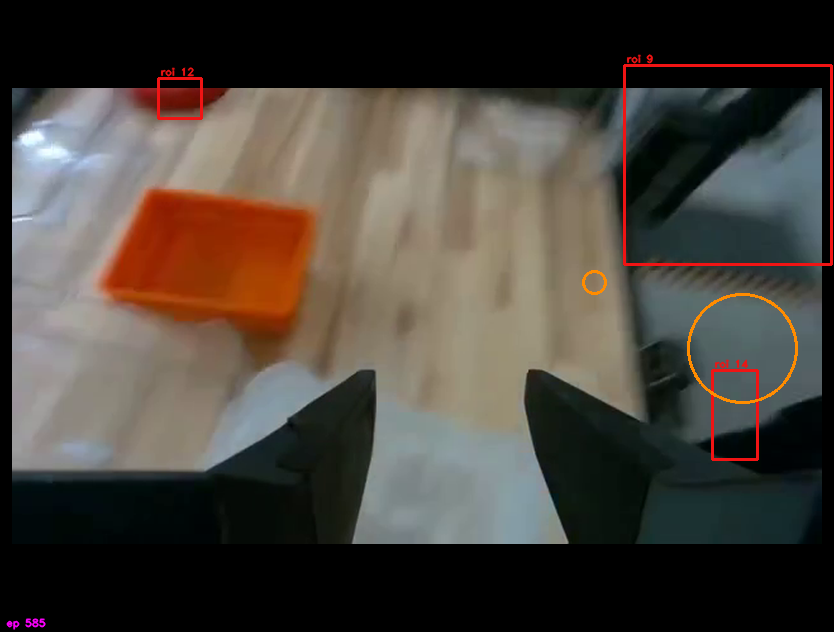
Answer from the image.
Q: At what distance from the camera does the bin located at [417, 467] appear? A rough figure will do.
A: 375 millimetres.
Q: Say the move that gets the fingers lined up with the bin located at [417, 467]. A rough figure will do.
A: 13 millimetres to the left and 200 millimetres down, roughly.
